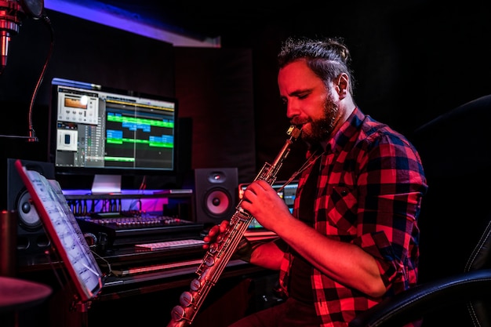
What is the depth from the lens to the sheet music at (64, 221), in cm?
110.2
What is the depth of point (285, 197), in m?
2.377
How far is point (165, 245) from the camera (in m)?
1.752
